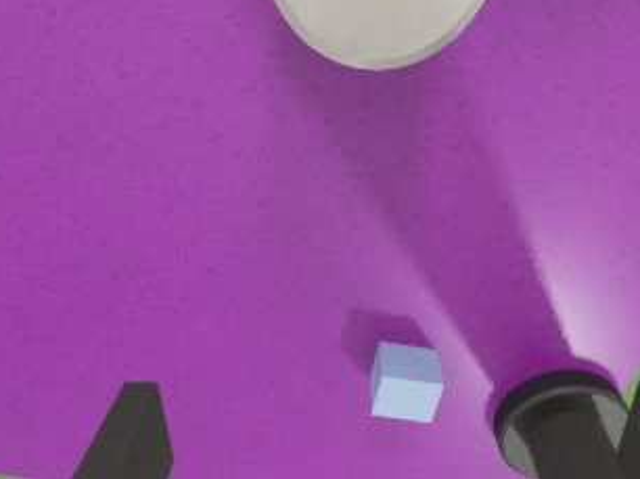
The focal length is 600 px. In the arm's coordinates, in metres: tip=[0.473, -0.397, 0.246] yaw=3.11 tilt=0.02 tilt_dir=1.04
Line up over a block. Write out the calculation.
Block: at (404, 381)
Where the gripper would land: (364, 115)
Error right in the picture ~ 0.025 m
Error up in the picture ~ -0.151 m
Picture right, in the arm's axes = (cos(yaw), sin(yaw)) = (cos(3.11), sin(3.11)) = (-1.000, 0.032)
Picture up, in the arm's axes = (-sin(yaw), cos(yaw)) = (-0.032, -1.000)
Move = error right * picture right + error up * picture up = 0.025 * (-1.000, 0.032) + (-0.151) * (-0.032, -1.000) = (-0.020, 0.152) m
Goal = tip + move = (0.473, -0.397) + (-0.020, 0.152) = (0.453, -0.245) m
Distance to move = sqrt((-0.020)**2 + 0.152**2) = 0.153 m
Already lined up (within 0.02 m)? 0.153 >= 0.02, so no
